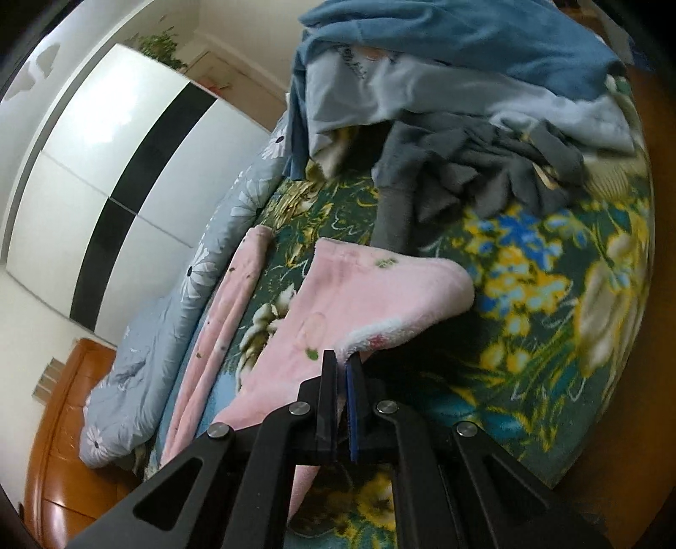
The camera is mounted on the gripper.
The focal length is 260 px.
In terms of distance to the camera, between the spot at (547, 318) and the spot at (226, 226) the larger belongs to the spot at (226, 226).
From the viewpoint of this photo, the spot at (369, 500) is 12.9 cm away.
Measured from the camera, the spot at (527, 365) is 10.6 cm away.
